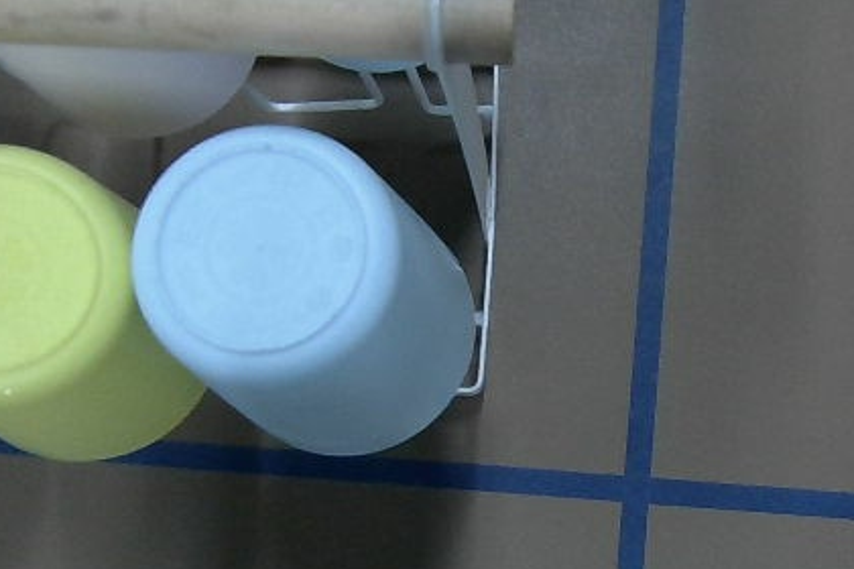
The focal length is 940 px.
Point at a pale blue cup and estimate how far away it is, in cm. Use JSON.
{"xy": [295, 287], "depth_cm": 19.7}
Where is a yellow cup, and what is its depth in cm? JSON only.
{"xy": [9, 295], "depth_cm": 19.9}
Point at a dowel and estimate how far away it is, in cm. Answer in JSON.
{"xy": [181, 17], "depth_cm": 18.5}
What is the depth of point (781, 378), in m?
0.352
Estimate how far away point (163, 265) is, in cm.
19.7
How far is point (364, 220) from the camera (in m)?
0.198
